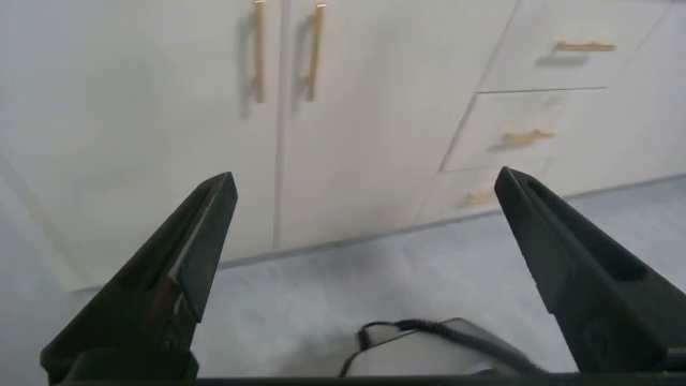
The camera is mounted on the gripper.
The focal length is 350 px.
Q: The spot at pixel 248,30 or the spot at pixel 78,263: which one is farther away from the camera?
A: Looks like the spot at pixel 78,263.
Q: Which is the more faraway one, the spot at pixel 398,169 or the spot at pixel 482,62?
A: The spot at pixel 398,169 is farther.
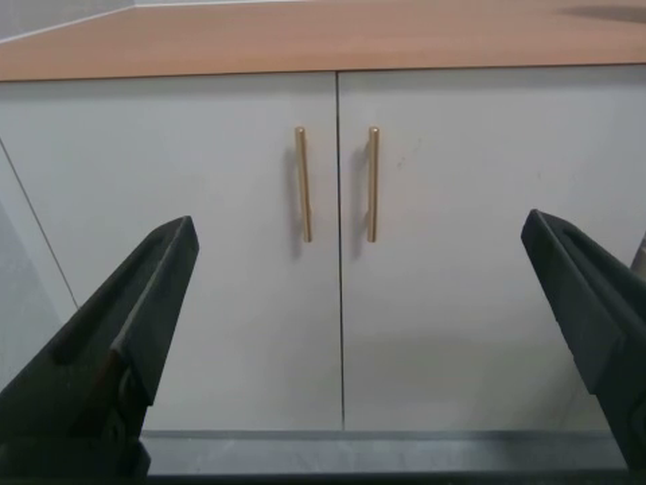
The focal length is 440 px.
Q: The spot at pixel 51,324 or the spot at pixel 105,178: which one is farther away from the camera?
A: Looks like the spot at pixel 51,324.
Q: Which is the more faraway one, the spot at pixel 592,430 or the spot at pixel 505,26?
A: The spot at pixel 592,430 is farther.
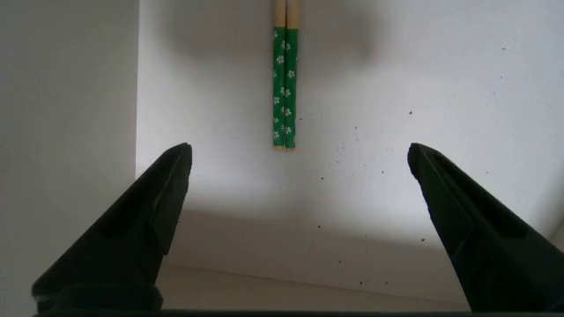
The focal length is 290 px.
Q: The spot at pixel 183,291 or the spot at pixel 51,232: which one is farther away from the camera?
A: Looks like the spot at pixel 183,291.
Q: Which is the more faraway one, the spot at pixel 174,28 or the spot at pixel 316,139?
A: The spot at pixel 316,139 is farther.
